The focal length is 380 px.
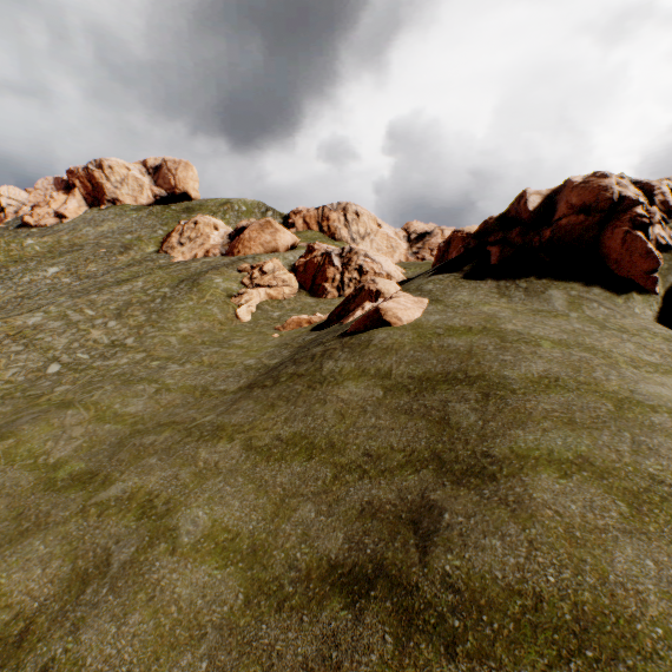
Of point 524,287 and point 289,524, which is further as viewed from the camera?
point 524,287

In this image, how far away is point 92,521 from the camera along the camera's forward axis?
969 centimetres

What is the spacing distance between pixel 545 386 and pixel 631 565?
5.36 metres

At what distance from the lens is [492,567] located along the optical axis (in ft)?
20.0

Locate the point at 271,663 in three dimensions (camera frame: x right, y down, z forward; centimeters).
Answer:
(-101, 513, 594)

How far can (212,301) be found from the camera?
3296cm

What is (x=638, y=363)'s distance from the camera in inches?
461

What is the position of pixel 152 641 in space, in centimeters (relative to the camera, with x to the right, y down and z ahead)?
(-324, 540, 668)

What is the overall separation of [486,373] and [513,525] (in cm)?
563

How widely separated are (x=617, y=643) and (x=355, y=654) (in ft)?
11.4

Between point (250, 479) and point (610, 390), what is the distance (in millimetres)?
9746

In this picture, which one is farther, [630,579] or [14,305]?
[14,305]

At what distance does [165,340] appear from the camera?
88.0ft

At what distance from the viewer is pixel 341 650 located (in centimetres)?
574

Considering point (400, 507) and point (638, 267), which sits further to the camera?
point (638, 267)

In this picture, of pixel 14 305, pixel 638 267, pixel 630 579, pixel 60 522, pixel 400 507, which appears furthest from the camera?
pixel 14 305

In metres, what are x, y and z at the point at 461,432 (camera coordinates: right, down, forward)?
(3.21, 2.45, 9.65)

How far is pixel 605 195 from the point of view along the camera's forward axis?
17709 millimetres

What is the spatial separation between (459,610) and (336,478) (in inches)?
171

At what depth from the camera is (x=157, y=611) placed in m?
7.18

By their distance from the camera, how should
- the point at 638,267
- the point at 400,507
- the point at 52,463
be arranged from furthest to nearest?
the point at 638,267 → the point at 52,463 → the point at 400,507

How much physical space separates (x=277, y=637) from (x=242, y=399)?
9.08m

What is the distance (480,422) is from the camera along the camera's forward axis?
9719mm
